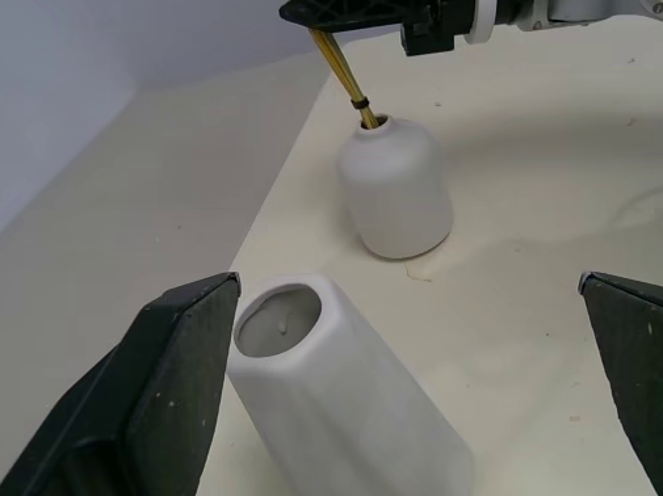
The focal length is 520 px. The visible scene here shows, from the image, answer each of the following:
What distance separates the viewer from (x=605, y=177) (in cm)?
36.0

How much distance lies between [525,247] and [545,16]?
0.141m

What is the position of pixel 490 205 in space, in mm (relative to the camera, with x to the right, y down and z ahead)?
(119, -32, 382)

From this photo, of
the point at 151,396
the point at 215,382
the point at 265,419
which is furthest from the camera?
the point at 265,419

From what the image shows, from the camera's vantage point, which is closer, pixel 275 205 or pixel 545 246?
pixel 545 246

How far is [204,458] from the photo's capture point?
3.30 inches

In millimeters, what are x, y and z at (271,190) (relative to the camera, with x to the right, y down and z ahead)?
(-58, -55, 509)

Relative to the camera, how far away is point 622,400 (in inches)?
3.45

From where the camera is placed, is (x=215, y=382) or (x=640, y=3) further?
(x=640, y=3)

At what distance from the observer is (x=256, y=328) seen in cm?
16.9

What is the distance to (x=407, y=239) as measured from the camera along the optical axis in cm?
35.0

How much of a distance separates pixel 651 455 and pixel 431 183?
26.9 cm

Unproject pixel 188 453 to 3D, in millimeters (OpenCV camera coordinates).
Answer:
(-21, 30, 76)

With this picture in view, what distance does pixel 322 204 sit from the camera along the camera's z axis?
0.457 metres

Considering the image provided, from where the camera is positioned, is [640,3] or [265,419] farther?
[640,3]

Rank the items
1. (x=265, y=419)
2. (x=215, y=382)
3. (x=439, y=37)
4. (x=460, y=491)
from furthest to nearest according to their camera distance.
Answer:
(x=439, y=37), (x=460, y=491), (x=265, y=419), (x=215, y=382)

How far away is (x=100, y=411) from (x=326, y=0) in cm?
25.9

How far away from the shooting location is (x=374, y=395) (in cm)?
16.4

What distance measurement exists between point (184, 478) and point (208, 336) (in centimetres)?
2.2

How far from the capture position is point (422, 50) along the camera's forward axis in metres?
0.289

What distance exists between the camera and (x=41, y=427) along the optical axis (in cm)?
6.3

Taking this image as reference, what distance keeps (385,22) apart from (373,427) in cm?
21.1
